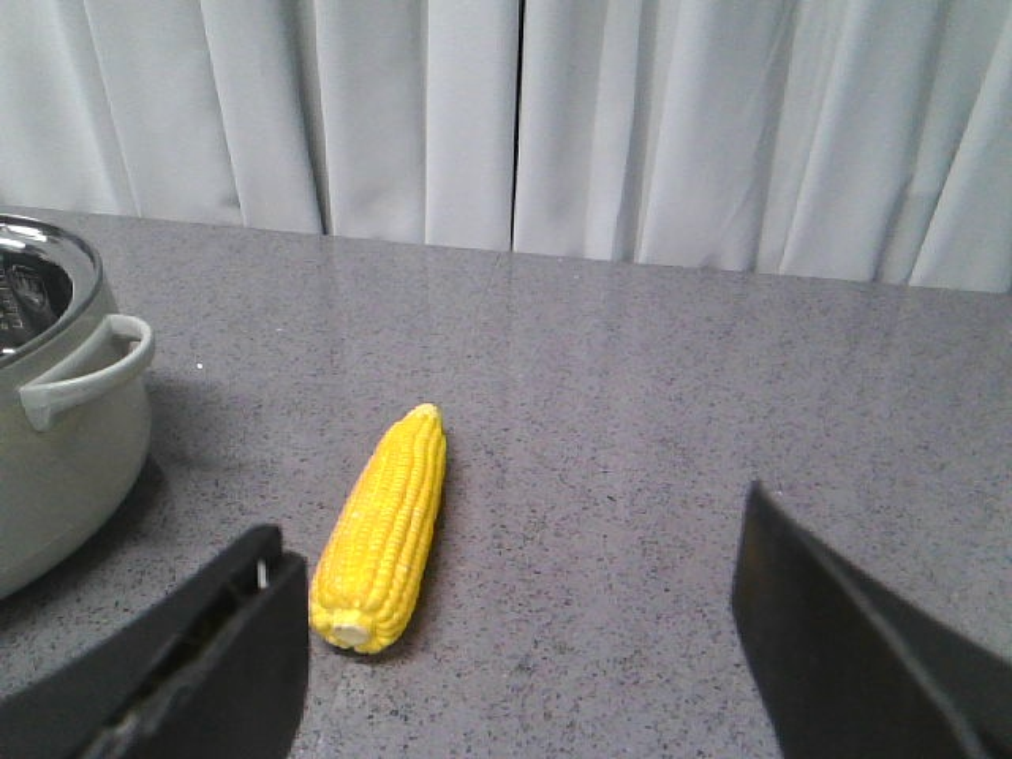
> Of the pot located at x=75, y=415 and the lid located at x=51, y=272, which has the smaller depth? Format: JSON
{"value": "pot"}
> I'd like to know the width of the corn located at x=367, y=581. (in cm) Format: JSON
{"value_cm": 4.8}
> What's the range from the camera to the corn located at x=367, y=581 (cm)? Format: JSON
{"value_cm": 36.3}
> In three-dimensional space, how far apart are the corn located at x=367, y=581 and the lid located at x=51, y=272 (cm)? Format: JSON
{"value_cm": 26.8}
